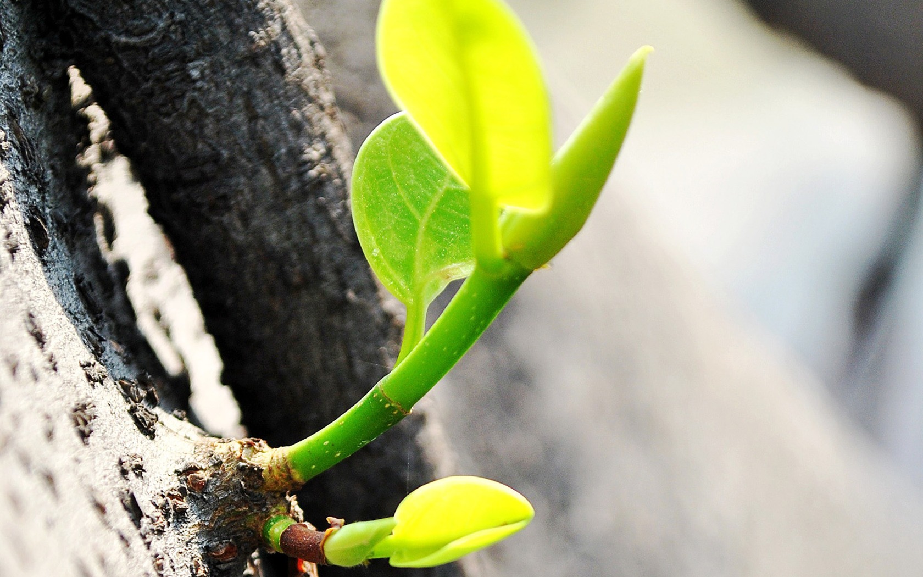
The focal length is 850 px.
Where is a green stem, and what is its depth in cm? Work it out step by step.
Location: (410, 372)
Edge pixels: (297, 479), (521, 267)
Size in the image = sqrt((521 - 297)^2 + (479 - 267)^2) = 308 px
Actual size: about 3.0 cm
Depth = focal length * actual size / size in the image = 850 * 3.0 / 308 = 8.3 cm
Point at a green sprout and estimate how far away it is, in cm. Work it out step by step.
Location: (415, 526)
Edge pixels: (274, 548), (530, 506)
Size in the image = sqrt((530 - 274)^2 + (548 - 506)^2) = 259 px
Actual size: about 2.5 cm
Depth = focal length * actual size / size in the image = 850 * 2.5 / 259 = 8.2 cm
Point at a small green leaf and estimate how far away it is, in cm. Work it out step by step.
Location: (411, 214)
Edge pixels: (385, 120), (431, 299)
Size in the image = sqrt((431 - 385)^2 + (299 - 120)^2) = 185 px
Actual size: about 2.1 cm
Depth = focal length * actual size / size in the image = 850 * 2.1 / 185 = 9.6 cm
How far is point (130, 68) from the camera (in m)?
0.109
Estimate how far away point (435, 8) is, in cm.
6.0
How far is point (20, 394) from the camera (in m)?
0.076
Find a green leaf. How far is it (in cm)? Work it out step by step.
Location: (579, 172)
Edge pixels: (522, 264), (651, 48)
Size in the image = sqrt((651 - 522)^2 + (264 - 48)^2) = 252 px
Actual size: about 2.1 cm
Depth = focal length * actual size / size in the image = 850 * 2.1 / 252 = 7.1 cm
